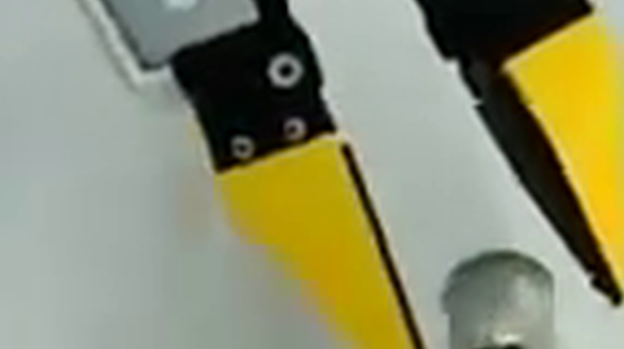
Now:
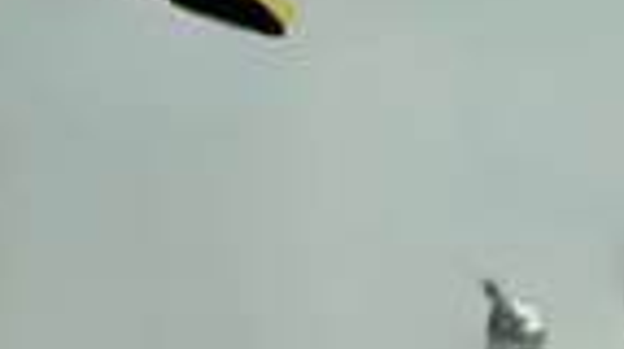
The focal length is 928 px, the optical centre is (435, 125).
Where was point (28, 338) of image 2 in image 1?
[177, 195]
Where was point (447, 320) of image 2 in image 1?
hidden
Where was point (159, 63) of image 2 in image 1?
out of view
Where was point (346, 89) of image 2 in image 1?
out of view
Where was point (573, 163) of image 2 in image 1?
out of view
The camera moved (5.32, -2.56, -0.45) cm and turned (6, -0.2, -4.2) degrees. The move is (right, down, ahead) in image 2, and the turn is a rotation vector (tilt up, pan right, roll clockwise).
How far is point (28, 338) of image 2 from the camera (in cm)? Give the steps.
Same point in image 1: (177, 195)
Lens distortion: too large to triangulate
Depth ≈ 28.1 cm
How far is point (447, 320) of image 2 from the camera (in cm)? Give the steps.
Same point in image 1: hidden, so can't triangulate
Depth ≈ 28.8 cm
